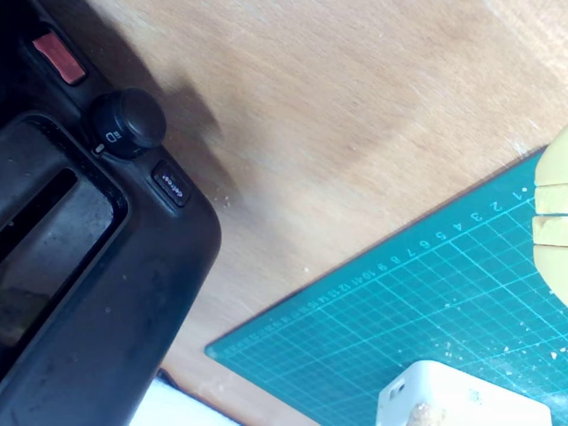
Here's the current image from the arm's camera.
Depth reading at pixel (512, 81)? Report lengths in centimeters.
Answer: 24.2 cm
Q: distance between pixel (285, 380) and pixel (512, 81)? Report lengths in centimeters.
Answer: 42.8 cm
From where the camera is, is pixel (285, 380) the more distant one compared to pixel (342, 133)?
Answer: yep
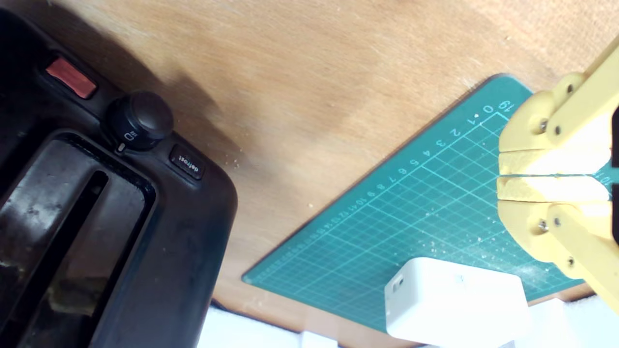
Depth reading at pixel (332, 63)? Report lengths in centimeters.
Answer: 26.3 cm
Q: distance between pixel (18, 262) and pixel (332, 63)? Report lengths in centimeters.
Answer: 22.6 cm
From where the camera is, is pixel (225, 309) the more distant one compared to pixel (322, 61)?
Answer: yep
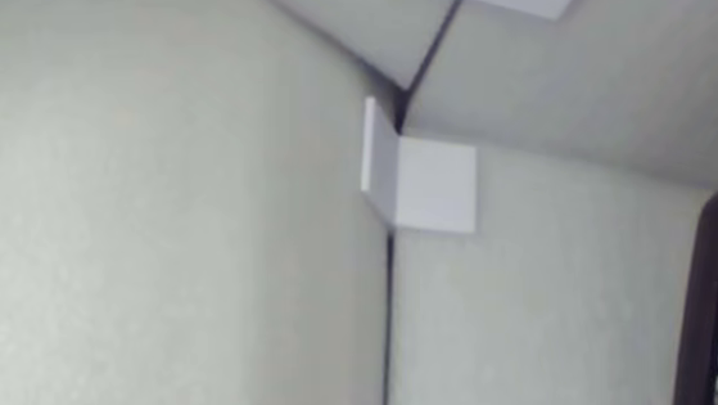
Depth reading at pixel (175, 199)? Report lengths in centimeters.
Answer: 50.5 cm
Q: distance between pixel (511, 169) and pixel (314, 243)? Report lengths in centimeters.
Answer: 21.8 cm
From where the camera is, is pixel (511, 169) the more distant one compared to pixel (256, 115)?
Answer: yep
